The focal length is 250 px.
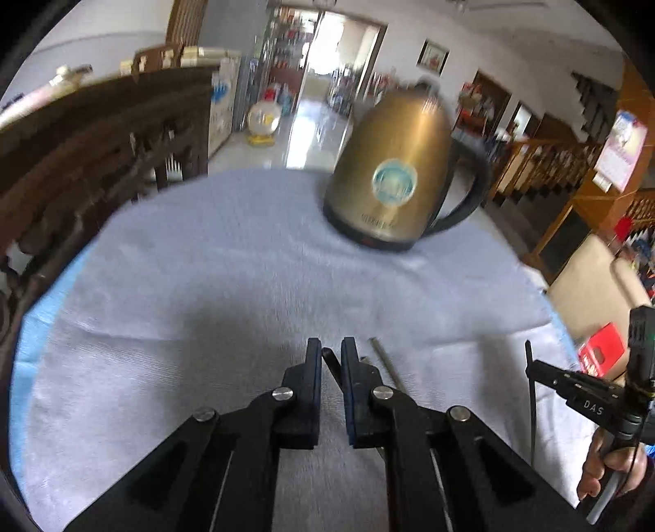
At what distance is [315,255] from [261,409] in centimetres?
23.9

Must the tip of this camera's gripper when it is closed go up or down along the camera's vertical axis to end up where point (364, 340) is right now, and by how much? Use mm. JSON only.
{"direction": "down", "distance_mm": 23}

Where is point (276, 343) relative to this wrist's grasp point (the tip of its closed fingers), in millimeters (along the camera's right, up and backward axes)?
(-44, -20, -81)

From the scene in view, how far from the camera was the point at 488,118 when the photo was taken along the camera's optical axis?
3317 millimetres

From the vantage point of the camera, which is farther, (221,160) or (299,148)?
(299,148)

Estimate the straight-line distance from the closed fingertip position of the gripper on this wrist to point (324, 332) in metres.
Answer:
0.102

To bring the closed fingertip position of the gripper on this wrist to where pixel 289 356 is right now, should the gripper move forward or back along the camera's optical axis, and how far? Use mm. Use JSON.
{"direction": "forward", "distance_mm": 76}

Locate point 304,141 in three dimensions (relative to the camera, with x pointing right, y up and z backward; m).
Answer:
(-0.235, 1.484, -2.379)

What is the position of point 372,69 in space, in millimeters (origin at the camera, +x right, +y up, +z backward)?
(747, 3449, -2956)

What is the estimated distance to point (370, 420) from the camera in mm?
70

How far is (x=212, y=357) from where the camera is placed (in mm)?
186

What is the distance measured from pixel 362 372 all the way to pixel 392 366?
14.6 cm

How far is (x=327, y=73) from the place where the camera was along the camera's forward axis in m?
3.355

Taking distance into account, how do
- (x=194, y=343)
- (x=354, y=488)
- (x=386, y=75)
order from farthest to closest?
(x=386, y=75), (x=194, y=343), (x=354, y=488)

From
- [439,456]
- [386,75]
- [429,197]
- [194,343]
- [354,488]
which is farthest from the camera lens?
[386,75]

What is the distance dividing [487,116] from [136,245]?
547.6 cm

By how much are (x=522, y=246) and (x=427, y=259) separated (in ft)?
7.781

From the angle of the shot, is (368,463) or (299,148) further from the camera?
(299,148)

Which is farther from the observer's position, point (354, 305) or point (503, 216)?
point (503, 216)

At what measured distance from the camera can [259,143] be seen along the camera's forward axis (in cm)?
203.5

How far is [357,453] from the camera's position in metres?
0.162

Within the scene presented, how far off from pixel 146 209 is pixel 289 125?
3117 millimetres

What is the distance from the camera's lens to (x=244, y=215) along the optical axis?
1.038 ft

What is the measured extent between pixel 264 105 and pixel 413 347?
2.344m

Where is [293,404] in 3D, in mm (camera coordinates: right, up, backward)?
(-11, -41, -76)

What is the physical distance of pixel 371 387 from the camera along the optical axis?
0.279 ft

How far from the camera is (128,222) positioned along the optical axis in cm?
25.3
